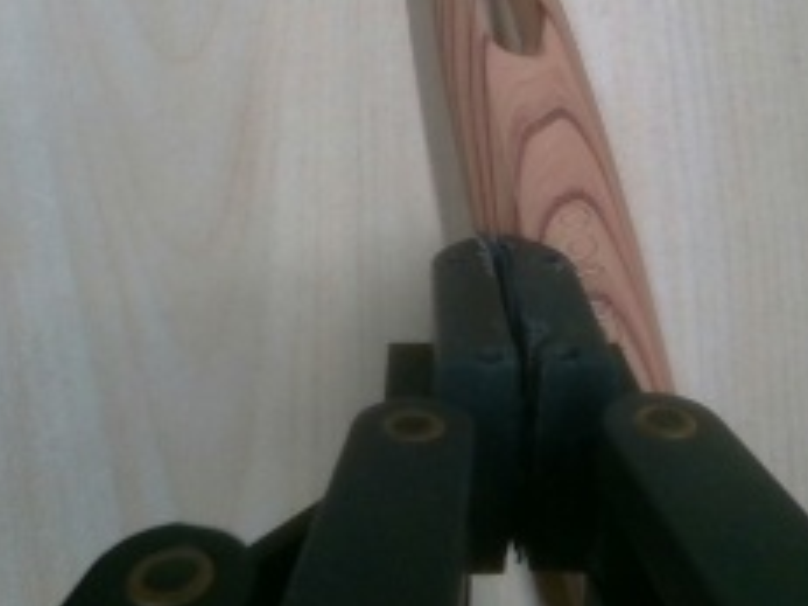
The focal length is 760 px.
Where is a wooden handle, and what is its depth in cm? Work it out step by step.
Position in the image: (533, 92)
Opposite edges: (462, 163), (604, 123)
Size in pixels = √((604 − 462)² + (163 − 123)²) = 148 px
Real size ≈ 2.1 cm
Depth = focal length × real size ÷ size in pixels = 760 × 2.1 ÷ 148 = 10.8 cm
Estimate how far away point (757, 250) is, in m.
0.13
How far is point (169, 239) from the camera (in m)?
0.12
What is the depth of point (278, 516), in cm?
12.2
